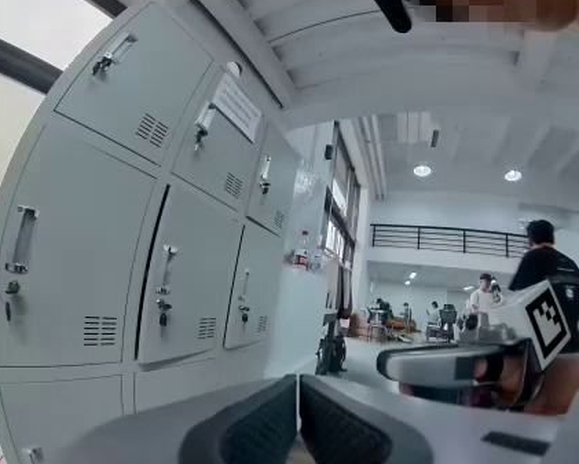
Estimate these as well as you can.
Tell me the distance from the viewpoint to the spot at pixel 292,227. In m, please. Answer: As far as I can tell, the spot at pixel 292,227 is 1.115 m from the camera.
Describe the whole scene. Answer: A bank of light grey lockers with handles and keys in their locks fills the left side, with two dark gripper fingers at the bottom edge. To the right is a bright, open indoor space with a few people, windows, ceiling lights and an upper level with a railing. A white cube-shaped object with a black-and-white square marker is near the right edge.
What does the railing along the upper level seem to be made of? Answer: It seems to be made of dark metal bars.
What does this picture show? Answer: It shows a gripper's view of grey lockers on the left and a large white-walled room with several people in it on the right.
